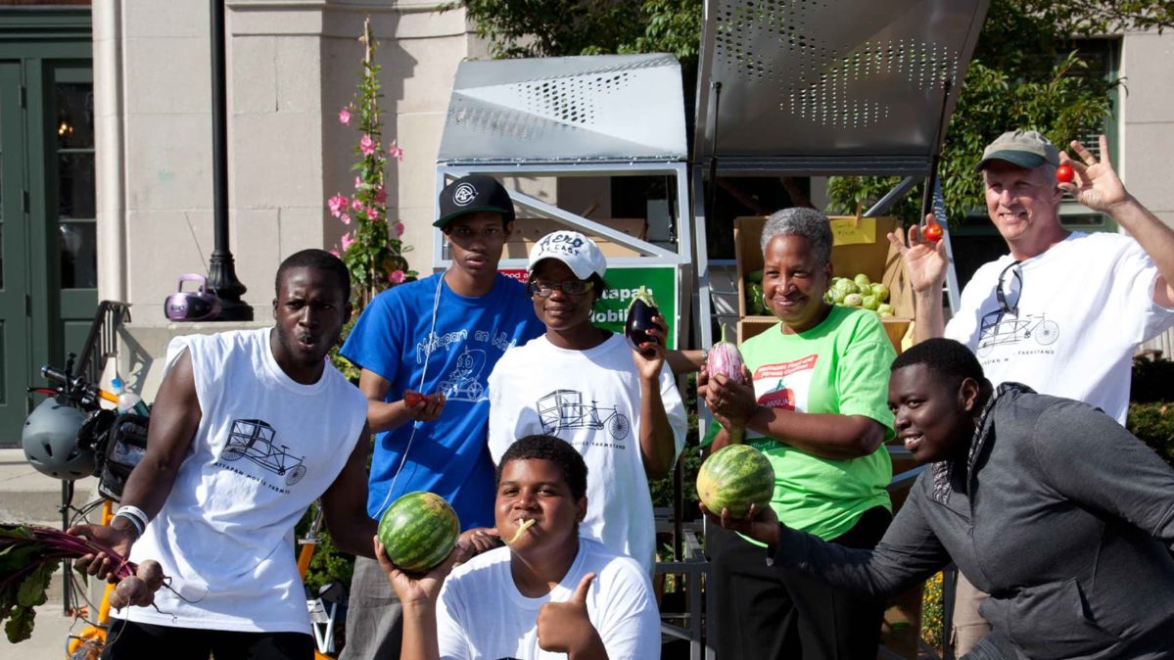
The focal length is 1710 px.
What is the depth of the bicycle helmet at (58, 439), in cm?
625.0
